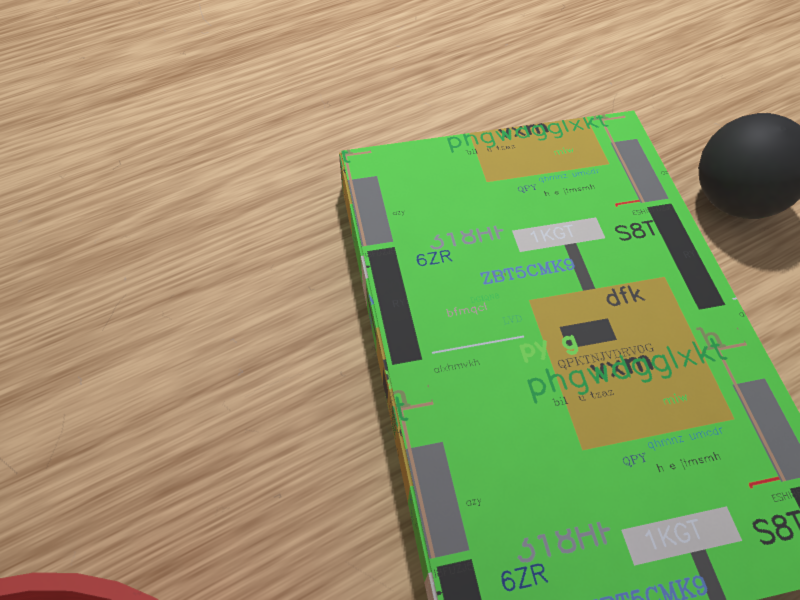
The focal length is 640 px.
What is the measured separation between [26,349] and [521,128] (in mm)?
215

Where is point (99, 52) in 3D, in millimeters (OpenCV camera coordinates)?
(-152, -125, 323)

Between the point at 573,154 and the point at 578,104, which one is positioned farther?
the point at 578,104

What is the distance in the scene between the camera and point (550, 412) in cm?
20.8

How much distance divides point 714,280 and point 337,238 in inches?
5.77

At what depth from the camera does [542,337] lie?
22.1cm

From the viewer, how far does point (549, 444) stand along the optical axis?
202mm

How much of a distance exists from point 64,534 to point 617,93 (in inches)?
11.82

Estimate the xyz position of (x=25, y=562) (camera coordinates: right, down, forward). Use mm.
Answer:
(-118, 83, 202)

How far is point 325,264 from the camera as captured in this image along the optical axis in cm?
26.1

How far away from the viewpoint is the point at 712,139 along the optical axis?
0.26m

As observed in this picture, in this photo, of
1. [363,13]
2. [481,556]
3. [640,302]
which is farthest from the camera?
[363,13]

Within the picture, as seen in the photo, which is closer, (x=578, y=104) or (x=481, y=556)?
(x=481, y=556)

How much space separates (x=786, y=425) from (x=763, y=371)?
0.02m

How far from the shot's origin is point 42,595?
11.8 cm

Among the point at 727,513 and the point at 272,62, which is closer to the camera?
the point at 727,513

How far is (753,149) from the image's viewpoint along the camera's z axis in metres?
0.25

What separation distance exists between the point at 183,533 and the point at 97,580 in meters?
0.10

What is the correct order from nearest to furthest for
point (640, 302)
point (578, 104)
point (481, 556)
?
point (481, 556) < point (640, 302) < point (578, 104)

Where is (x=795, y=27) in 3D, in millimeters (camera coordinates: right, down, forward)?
(213, -147, 345)

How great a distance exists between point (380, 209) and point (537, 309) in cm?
7.1

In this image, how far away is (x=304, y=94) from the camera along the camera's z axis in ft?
1.02

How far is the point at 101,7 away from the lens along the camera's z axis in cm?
34.1
